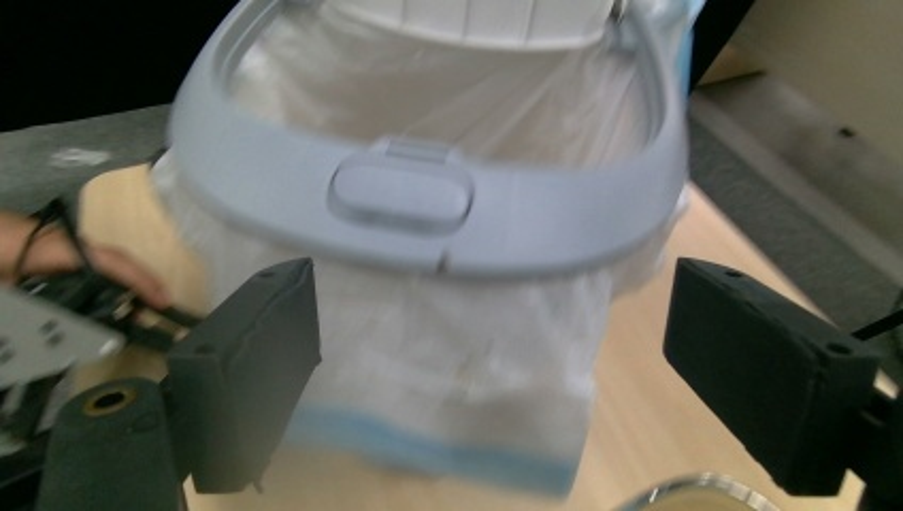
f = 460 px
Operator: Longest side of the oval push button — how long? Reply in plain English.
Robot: Around 39 millimetres long.
